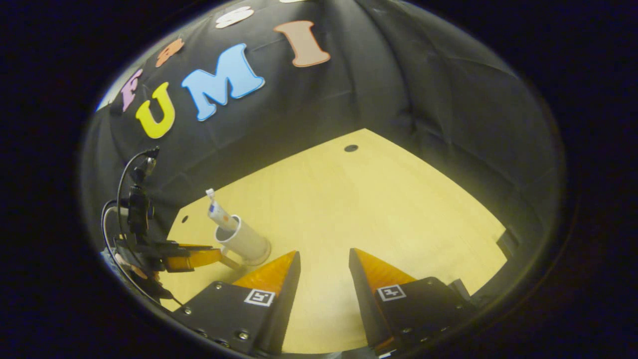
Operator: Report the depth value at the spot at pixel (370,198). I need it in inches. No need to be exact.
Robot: 15
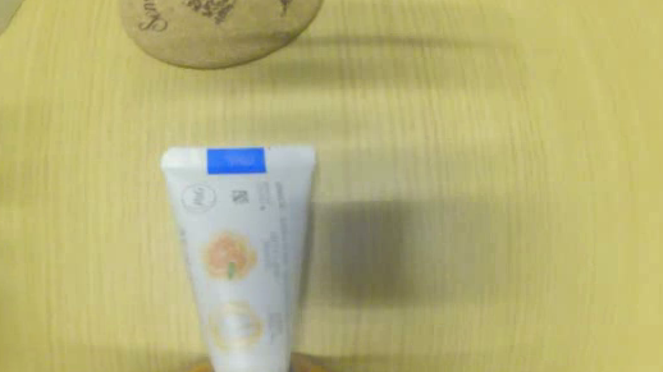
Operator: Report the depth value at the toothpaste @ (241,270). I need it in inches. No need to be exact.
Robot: 5
